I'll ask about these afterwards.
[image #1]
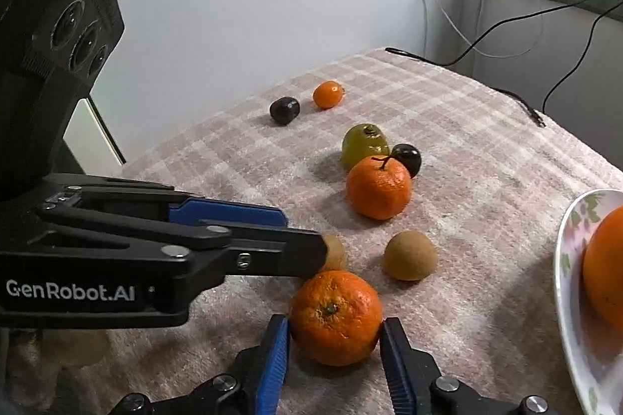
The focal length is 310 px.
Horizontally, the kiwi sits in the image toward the right.
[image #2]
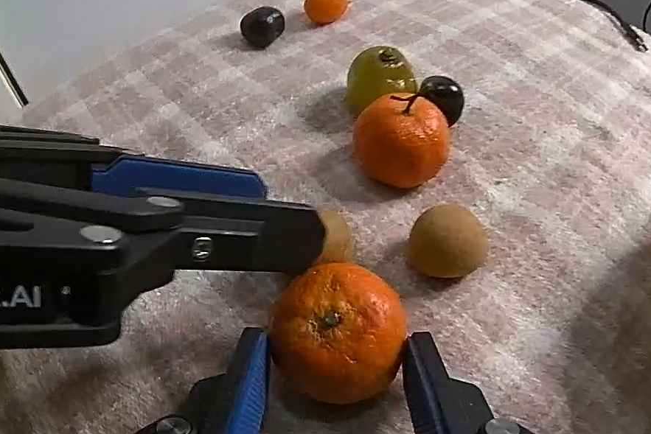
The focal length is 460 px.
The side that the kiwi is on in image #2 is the right.
